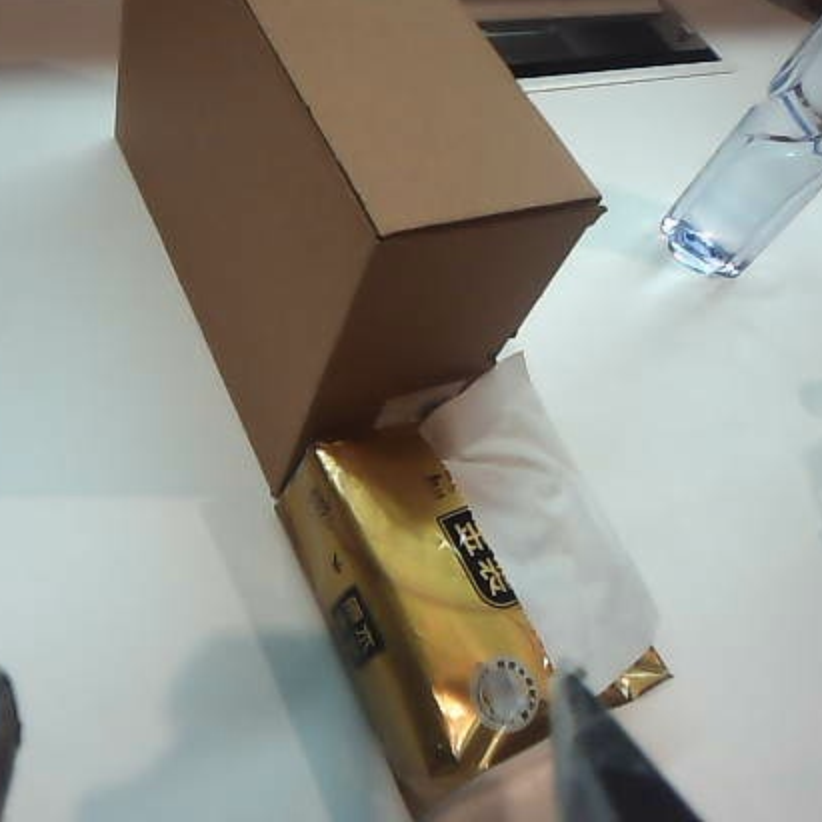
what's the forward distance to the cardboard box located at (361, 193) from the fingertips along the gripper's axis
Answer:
7.9 in
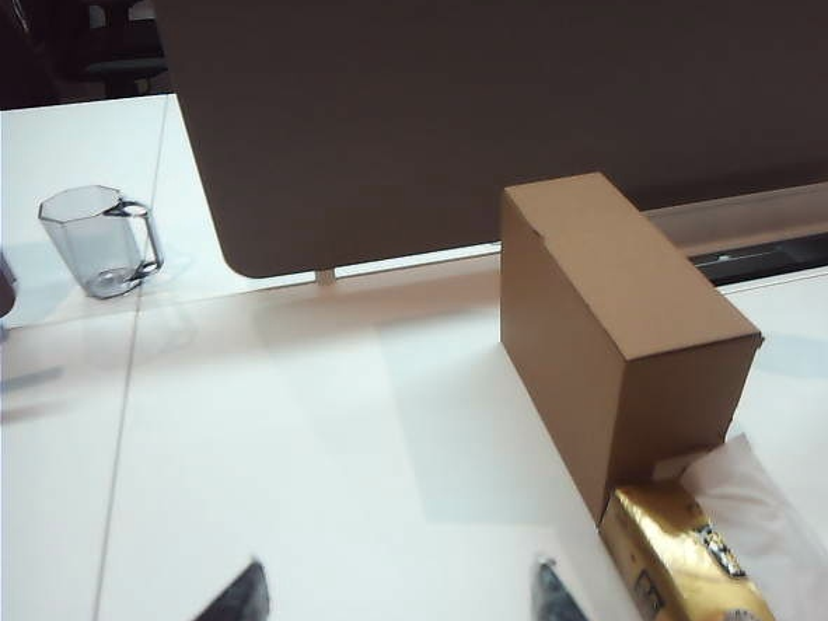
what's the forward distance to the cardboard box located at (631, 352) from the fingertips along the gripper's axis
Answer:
10.2 in
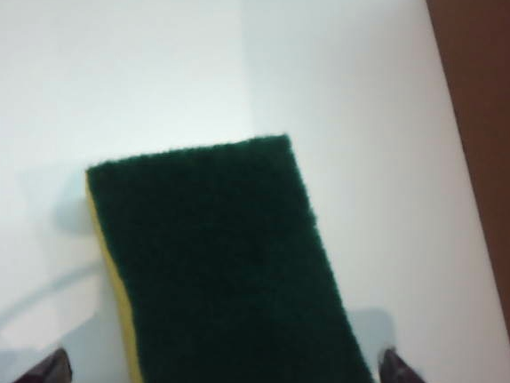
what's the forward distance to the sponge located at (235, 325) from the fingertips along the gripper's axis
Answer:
0.9 in
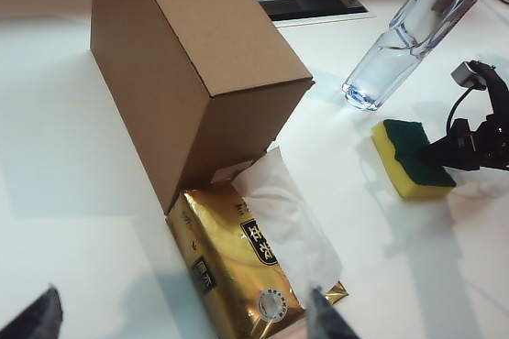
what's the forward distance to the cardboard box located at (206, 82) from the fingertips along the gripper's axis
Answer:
7.6 in
